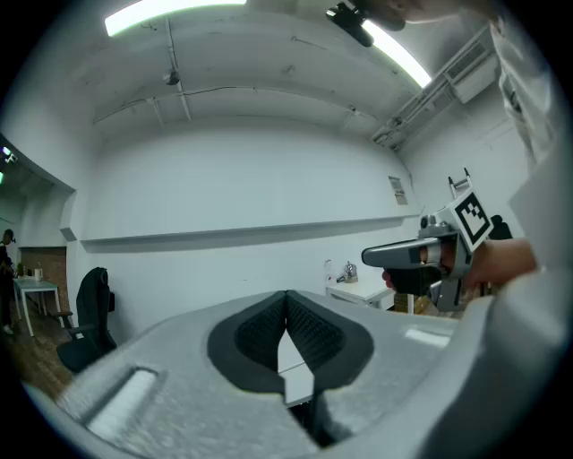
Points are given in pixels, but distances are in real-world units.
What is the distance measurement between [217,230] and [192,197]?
0.441m

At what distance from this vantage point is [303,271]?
142.7cm

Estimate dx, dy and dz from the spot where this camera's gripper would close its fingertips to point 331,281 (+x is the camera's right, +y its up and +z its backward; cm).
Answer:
(49.6, -55.0, -127.1)

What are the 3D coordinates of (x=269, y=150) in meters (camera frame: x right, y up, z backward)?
(-0.194, 0.939, -1.511)

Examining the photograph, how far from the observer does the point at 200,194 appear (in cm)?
120.9

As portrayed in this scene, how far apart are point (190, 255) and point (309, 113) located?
2.432 metres

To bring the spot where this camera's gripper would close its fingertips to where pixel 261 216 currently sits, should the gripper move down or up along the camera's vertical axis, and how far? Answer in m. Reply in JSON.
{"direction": "up", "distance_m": 0.157}

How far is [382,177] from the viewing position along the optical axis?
1.938 m

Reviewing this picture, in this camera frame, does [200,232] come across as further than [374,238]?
No

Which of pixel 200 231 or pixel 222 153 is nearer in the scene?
pixel 200 231

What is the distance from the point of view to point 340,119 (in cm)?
175.4

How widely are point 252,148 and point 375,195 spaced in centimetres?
183.0

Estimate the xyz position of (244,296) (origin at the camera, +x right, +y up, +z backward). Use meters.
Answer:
(-0.410, -0.694, -1.235)

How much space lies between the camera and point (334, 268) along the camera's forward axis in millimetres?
1507

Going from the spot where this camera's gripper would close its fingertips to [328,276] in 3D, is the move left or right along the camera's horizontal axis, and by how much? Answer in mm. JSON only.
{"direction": "right", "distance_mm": 460}

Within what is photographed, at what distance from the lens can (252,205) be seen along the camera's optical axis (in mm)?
1305

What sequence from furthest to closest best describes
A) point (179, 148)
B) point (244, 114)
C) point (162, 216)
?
point (244, 114)
point (179, 148)
point (162, 216)

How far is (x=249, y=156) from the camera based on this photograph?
1.427 metres

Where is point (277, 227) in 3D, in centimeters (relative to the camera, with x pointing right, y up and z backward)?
(-9.0, -0.1, -137.9)

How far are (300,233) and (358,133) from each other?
2.226m

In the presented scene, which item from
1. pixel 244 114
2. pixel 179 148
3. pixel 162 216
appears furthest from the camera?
pixel 244 114

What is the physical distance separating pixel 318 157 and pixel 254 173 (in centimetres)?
88.8

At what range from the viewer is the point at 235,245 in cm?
133.5

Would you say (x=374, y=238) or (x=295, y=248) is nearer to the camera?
(x=295, y=248)

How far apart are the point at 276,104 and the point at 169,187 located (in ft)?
5.597

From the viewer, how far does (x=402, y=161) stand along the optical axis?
2.302 meters

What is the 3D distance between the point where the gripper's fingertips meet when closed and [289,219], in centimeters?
125.8
